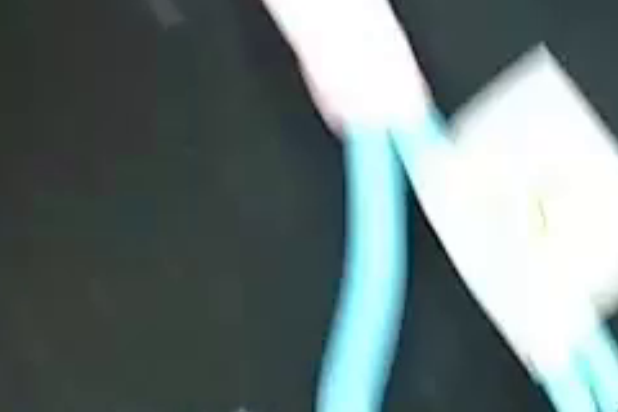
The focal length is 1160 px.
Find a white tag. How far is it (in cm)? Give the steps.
Location: (544, 209)
Endpoints: (464, 110), (614, 310)
Size in the image = sqrt((614 - 464)^2 + (310 - 110)^2) = 250 px
Real size ≈ 4.0 cm
Depth = focal length * real size / size in the image = 1160 * 4.0 / 250 = 18.6 cm
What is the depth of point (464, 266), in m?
0.180
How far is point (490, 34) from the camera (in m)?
0.170
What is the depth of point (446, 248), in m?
0.180
